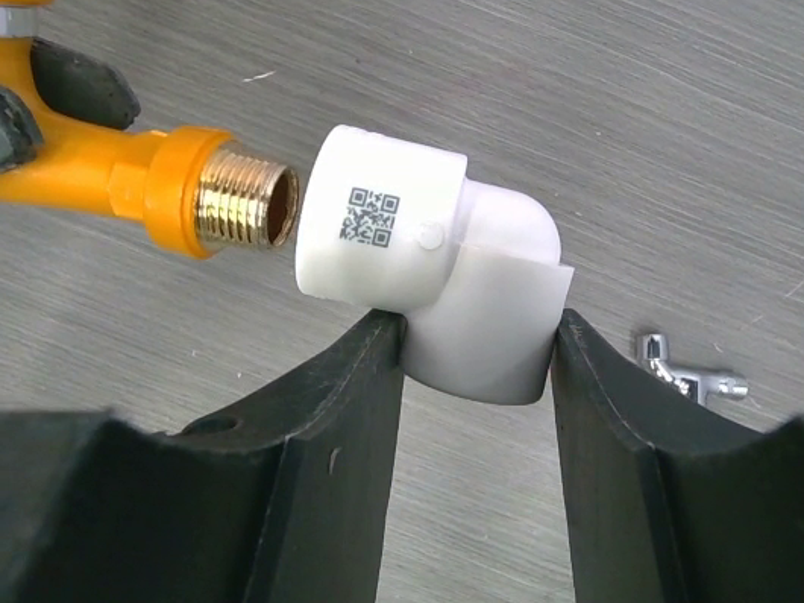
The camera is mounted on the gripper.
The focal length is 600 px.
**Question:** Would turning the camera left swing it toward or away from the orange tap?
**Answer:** toward

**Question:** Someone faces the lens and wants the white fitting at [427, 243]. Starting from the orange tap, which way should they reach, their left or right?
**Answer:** left

